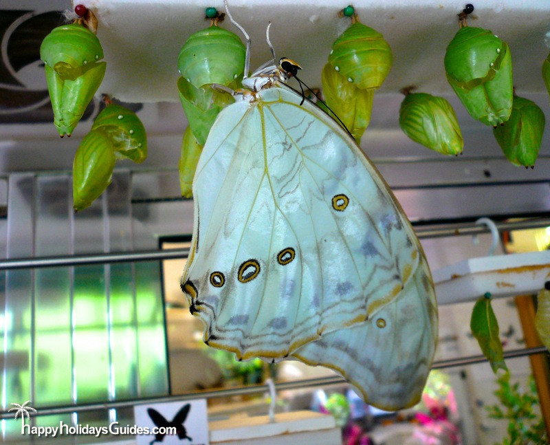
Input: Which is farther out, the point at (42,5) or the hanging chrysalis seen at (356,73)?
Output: The point at (42,5).
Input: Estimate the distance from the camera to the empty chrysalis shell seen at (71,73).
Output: Around 19.4 cm.
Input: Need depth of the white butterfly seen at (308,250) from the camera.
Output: Around 20.0 cm.
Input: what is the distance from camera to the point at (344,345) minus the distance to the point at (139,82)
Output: Around -3.9 cm.
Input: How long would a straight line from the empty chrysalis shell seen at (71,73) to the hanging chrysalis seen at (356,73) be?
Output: Around 7.3 cm.
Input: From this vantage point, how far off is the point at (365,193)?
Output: Around 20.0 cm.
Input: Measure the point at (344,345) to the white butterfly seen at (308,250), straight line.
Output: Around 2.7 cm.
